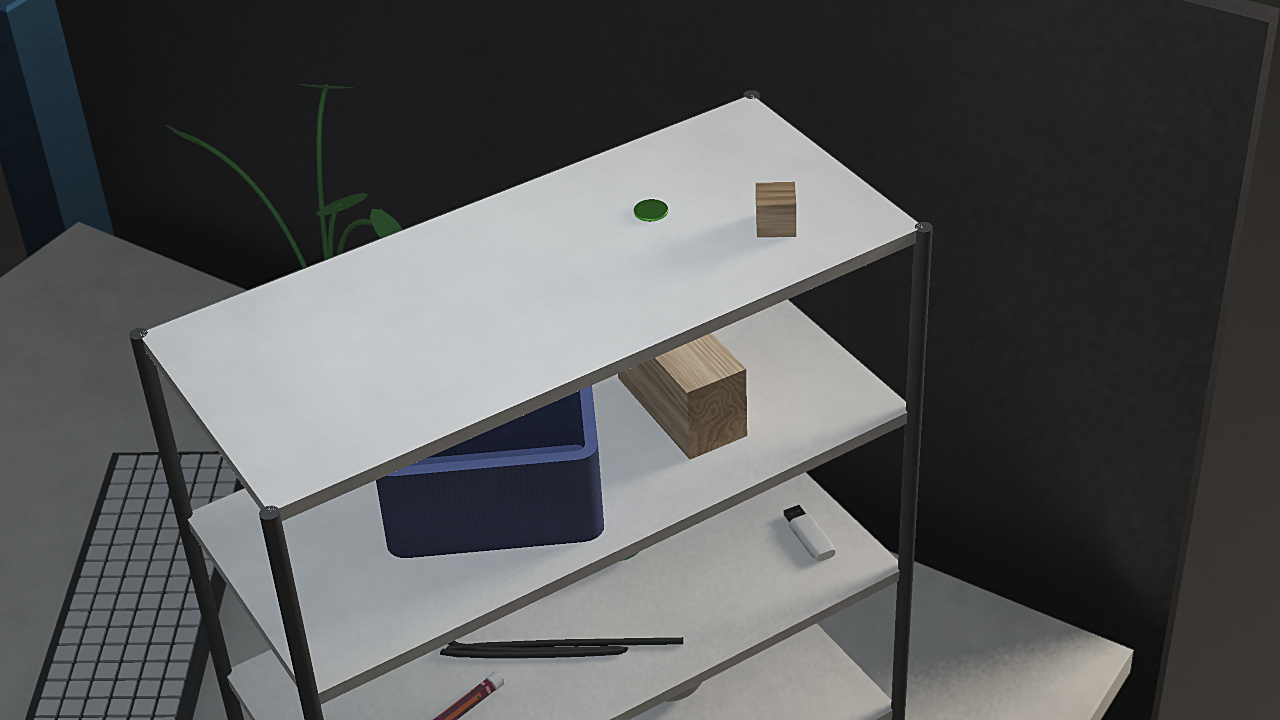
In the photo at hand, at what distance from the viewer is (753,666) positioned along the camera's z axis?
1480mm

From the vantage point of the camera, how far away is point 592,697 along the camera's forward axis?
128.5 cm

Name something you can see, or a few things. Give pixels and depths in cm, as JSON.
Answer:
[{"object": "block", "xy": [693, 394], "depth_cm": 121.5}]

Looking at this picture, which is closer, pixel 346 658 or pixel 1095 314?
pixel 346 658

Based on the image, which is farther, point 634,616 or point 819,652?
point 819,652

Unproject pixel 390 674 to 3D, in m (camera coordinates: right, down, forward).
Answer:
(-0.155, 0.196, 1.307)

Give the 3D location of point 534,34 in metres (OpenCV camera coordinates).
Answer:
(-0.087, -0.267, 1.724)

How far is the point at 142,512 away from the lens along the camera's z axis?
182.1cm

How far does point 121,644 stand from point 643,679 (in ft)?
1.925

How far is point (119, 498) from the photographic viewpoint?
1.834 meters

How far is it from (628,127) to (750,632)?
0.548 m

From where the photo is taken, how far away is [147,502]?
1.826m

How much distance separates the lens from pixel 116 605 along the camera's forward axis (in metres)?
1.732

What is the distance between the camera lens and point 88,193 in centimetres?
255.6

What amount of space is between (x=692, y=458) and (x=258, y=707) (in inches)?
12.24

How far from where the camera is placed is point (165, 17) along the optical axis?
1988 mm

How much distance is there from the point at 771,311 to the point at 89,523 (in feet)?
2.455

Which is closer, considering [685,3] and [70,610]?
[685,3]
